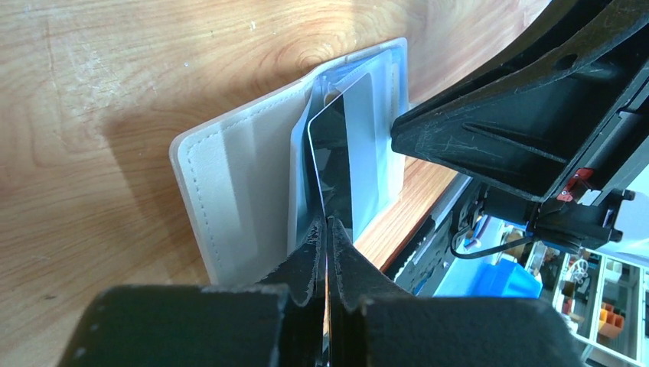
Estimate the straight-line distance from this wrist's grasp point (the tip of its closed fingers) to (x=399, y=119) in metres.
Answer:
0.073

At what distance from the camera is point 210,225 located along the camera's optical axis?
0.111 metres

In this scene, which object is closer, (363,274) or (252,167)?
(363,274)

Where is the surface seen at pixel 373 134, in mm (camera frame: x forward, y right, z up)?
(177, 23, 28)

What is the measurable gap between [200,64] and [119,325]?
0.089 metres

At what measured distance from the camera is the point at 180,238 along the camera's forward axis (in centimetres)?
11.3

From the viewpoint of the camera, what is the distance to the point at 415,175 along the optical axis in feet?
0.867

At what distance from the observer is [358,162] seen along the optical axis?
0.166m

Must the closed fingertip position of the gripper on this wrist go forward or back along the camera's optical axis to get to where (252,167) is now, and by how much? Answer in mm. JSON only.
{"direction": "back", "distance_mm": 28}

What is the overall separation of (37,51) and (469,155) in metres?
0.166

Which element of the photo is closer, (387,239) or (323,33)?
(323,33)

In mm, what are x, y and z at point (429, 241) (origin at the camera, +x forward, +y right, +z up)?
(348, 104, -57)

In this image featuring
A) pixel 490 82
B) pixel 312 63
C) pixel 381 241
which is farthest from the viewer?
pixel 381 241

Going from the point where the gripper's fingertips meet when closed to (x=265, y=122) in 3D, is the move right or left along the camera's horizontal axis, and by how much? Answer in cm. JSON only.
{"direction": "left", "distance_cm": 2.3}

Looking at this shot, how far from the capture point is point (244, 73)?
0.377 ft

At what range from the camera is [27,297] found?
8.3cm

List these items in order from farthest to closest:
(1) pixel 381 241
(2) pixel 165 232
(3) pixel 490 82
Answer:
(1) pixel 381 241, (3) pixel 490 82, (2) pixel 165 232

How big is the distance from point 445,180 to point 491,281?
0.489 m

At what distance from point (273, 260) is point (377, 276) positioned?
6.9 centimetres

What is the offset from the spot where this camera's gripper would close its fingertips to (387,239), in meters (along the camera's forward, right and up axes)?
(0.107, 0.046, -0.023)

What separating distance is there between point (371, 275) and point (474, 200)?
1.240 feet

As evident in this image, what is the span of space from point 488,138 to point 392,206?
3.89 inches

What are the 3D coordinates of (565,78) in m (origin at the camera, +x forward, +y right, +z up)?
(0.137, 0.098, 0.046)

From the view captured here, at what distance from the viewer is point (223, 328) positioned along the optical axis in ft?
0.102

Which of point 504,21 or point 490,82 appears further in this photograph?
point 504,21

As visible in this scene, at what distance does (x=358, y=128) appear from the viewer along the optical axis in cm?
16.1

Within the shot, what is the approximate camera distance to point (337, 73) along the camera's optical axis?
0.150 m
